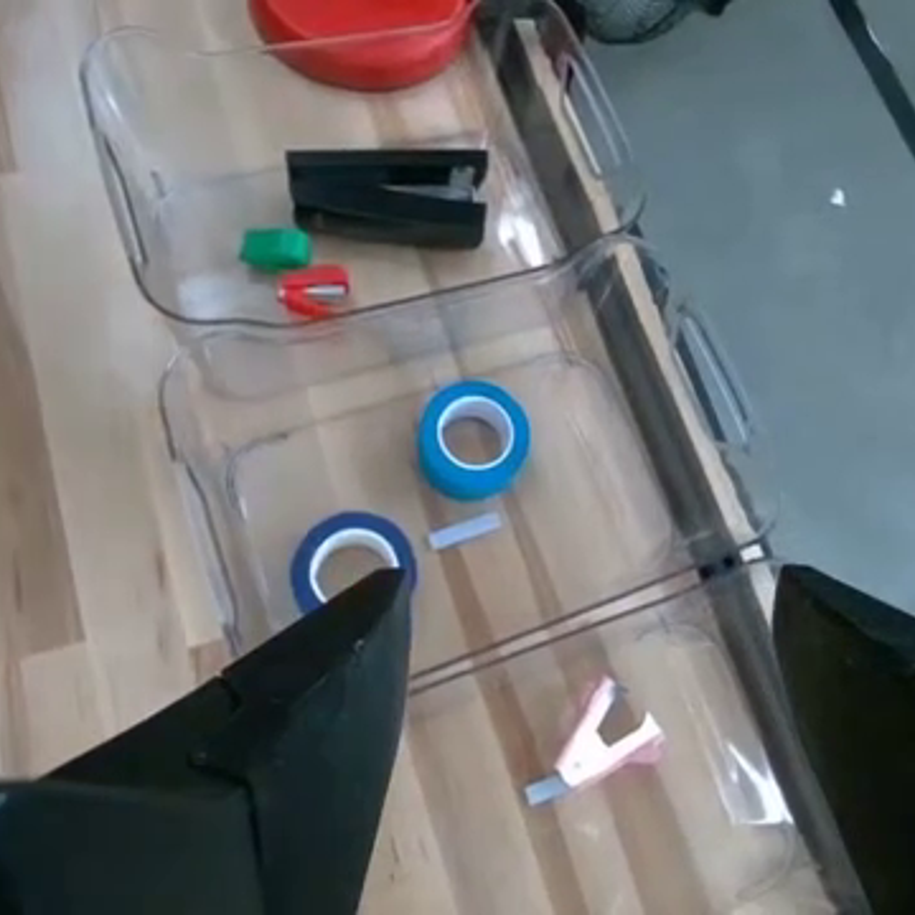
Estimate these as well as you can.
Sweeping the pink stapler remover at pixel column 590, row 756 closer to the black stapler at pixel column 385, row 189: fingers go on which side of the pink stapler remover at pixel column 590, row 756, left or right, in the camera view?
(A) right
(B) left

A

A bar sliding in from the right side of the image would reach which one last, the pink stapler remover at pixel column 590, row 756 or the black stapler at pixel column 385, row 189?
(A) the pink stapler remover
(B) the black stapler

B

